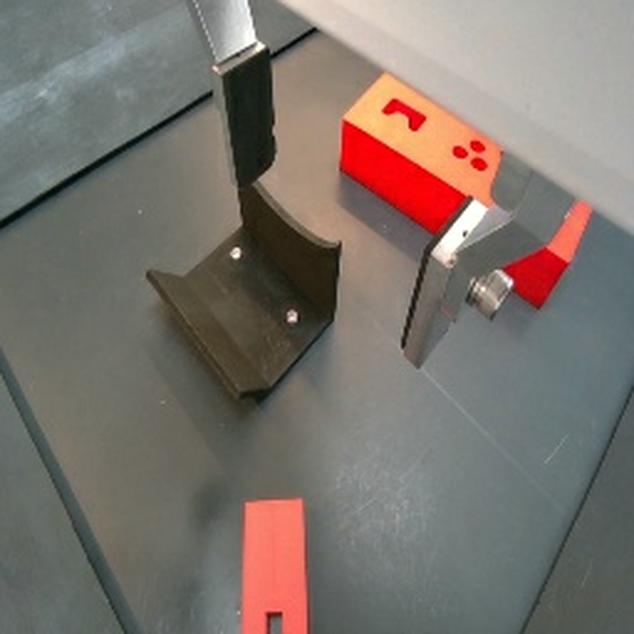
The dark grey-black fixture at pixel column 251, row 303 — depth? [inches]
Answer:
13.5 in
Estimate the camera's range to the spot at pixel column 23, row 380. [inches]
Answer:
12.4 in
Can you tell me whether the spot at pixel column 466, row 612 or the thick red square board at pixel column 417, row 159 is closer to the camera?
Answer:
the spot at pixel column 466, row 612
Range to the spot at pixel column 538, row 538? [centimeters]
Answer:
26.8 cm
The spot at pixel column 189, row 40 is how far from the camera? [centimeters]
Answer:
46.8 cm
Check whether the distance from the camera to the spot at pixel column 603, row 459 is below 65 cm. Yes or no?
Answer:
yes
